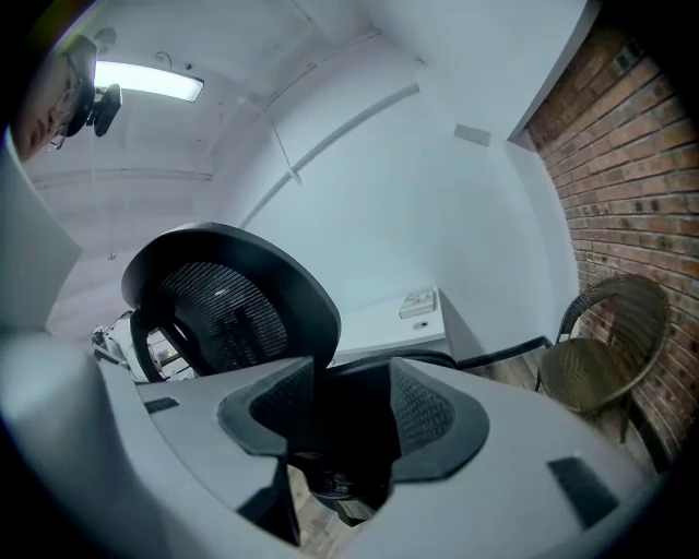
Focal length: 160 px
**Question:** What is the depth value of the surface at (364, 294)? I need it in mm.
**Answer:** 1345 mm

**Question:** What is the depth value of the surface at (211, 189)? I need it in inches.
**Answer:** 79.7 in

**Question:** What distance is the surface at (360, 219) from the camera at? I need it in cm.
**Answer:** 120.6 cm

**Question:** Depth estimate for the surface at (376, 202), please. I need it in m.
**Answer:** 1.127 m

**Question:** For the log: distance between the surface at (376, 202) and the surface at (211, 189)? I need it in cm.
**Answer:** 278.1 cm

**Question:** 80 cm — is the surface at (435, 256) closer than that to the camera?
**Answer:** no

